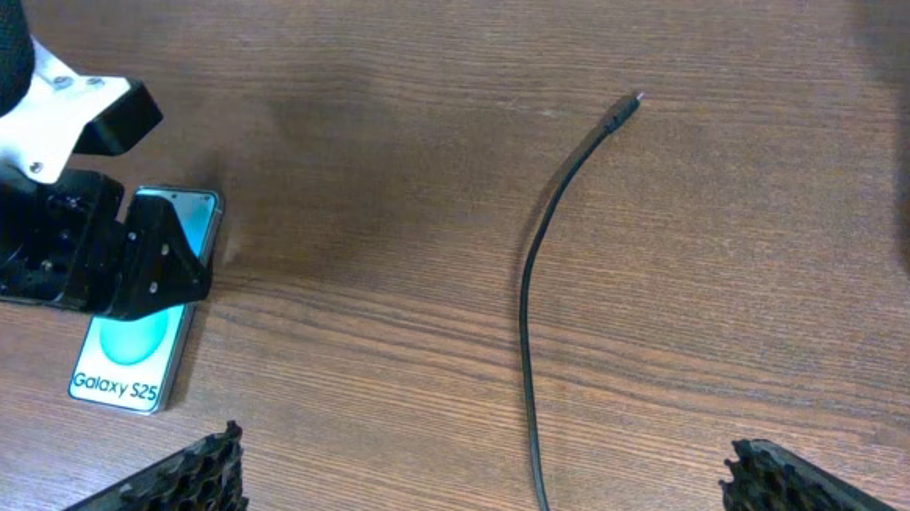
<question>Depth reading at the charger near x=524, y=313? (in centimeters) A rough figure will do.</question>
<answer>The z-distance from the camera to the charger near x=524, y=313 is 29 cm.</answer>
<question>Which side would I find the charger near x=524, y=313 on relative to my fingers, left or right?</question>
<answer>Relative to the end effector, the charger near x=524, y=313 falls on the right.</answer>
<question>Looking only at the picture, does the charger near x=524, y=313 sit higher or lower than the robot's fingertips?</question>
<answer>The charger near x=524, y=313 is higher in the picture.</answer>
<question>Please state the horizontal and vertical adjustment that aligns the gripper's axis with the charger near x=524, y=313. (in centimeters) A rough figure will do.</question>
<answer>The in-plane displacement from the gripper axis to the charger near x=524, y=313 amounts to 2 cm to the right and 7 cm down.</answer>
